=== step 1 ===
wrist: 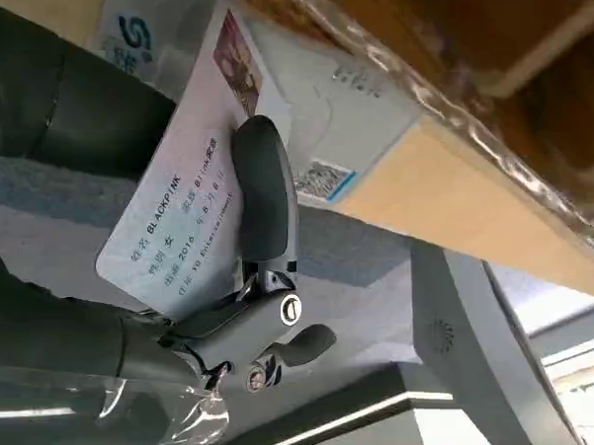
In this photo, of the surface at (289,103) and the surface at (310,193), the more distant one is the surface at (310,193).
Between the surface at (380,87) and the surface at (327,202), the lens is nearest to the surface at (380,87).
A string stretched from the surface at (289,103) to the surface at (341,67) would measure 2 cm.
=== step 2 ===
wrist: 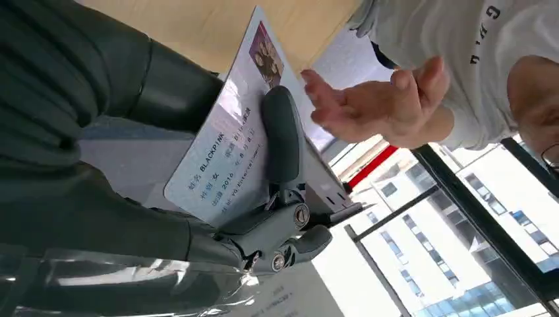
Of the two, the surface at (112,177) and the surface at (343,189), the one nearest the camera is the surface at (343,189).
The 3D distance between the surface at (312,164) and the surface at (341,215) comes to 36 cm.
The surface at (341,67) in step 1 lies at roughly 16 cm from the camera.
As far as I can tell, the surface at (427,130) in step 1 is 22 cm from the camera.
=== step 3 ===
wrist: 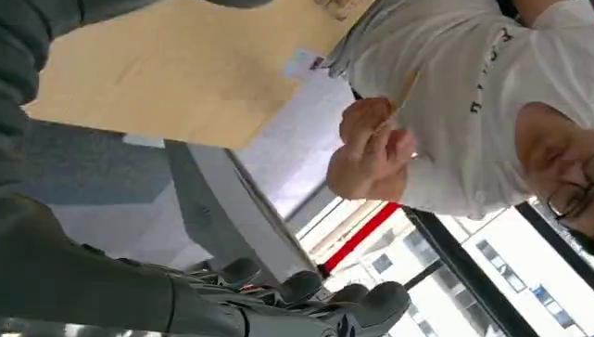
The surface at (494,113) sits 73 cm from the camera.
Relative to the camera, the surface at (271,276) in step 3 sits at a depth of 130 cm.
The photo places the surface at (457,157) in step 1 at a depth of 24 cm.
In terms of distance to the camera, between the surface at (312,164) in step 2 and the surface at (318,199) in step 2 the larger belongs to the surface at (312,164) in step 2.
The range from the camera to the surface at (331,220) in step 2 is 117 cm.
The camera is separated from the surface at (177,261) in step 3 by 300 cm.
